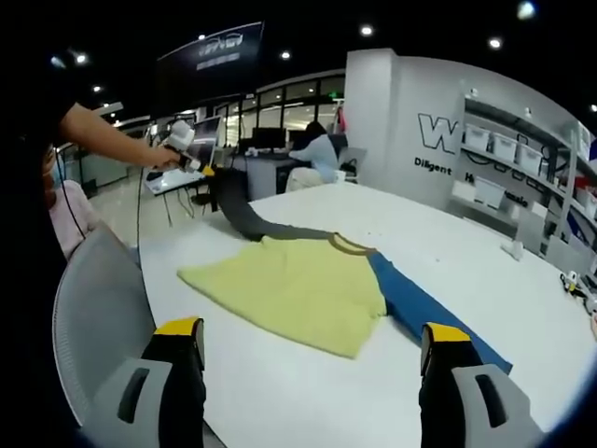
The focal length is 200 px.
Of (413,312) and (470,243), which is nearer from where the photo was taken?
(413,312)

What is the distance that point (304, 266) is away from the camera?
42.5 centimetres

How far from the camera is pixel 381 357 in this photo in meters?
0.235

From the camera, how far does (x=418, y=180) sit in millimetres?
2305

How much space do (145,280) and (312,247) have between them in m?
0.420

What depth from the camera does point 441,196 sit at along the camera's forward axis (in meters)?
2.145

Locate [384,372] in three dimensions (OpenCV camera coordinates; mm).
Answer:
(105, 194, 211)

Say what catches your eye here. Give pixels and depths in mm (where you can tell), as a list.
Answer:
- grey mesh chair [93, 317]
- white table [449, 252]: 515 mm

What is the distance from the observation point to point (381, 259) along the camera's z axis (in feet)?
1.518

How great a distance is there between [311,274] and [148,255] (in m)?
0.438

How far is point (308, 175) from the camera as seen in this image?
7.065 ft

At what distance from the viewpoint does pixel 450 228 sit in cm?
69.5

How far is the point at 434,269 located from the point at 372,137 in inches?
93.65

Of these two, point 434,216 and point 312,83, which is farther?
point 312,83

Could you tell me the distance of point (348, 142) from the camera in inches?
100.56

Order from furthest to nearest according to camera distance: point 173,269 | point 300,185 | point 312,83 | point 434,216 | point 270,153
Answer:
point 312,83 > point 270,153 > point 300,185 > point 434,216 > point 173,269

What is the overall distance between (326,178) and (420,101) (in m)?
1.749

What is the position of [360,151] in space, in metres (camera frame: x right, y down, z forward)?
(0.611, -0.982, 2.173)
